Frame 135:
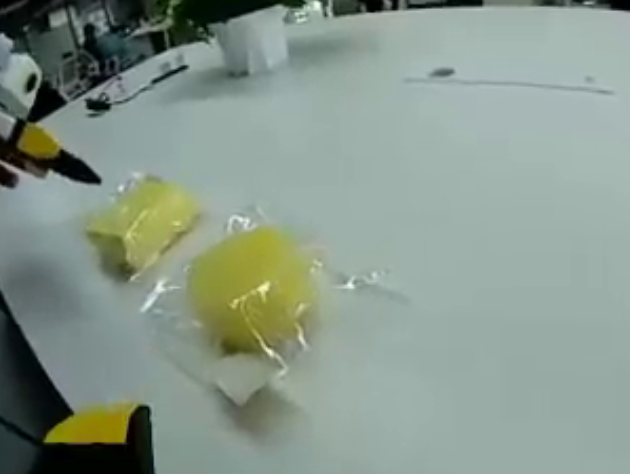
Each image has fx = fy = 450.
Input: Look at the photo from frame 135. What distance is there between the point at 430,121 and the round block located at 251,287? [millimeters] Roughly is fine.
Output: 336 millimetres.
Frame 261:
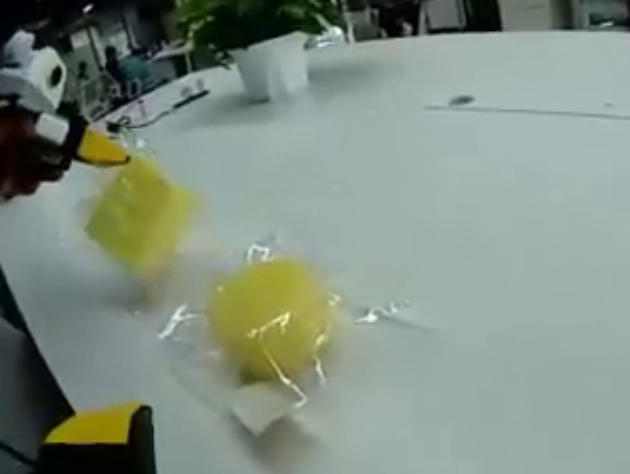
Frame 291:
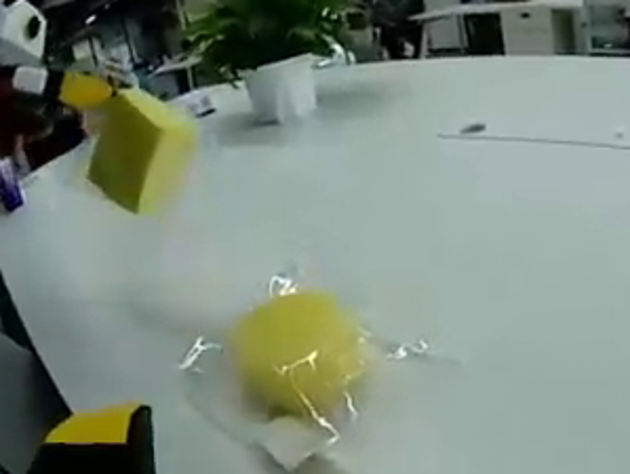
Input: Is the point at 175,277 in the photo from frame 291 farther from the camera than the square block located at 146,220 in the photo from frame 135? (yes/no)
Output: Yes.
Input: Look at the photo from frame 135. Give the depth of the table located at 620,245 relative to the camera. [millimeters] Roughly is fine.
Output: 246 millimetres.
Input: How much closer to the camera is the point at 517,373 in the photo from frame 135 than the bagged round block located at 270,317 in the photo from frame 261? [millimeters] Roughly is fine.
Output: 61 millimetres.
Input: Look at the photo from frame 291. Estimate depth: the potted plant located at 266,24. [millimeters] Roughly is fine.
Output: 794 millimetres.
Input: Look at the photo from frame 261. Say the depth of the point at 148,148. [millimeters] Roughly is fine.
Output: 949 millimetres.
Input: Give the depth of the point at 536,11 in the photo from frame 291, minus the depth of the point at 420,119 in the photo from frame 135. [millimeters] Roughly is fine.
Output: 2055 millimetres.
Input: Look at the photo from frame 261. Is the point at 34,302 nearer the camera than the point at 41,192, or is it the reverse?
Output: The point at 34,302.
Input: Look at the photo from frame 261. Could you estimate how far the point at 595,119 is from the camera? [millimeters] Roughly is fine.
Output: 473 millimetres.
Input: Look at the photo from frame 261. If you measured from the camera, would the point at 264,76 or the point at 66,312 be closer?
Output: The point at 66,312.
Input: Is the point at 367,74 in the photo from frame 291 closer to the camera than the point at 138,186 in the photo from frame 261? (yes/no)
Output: No.
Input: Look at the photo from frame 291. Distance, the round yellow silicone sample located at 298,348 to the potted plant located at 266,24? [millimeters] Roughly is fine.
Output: 720 millimetres.
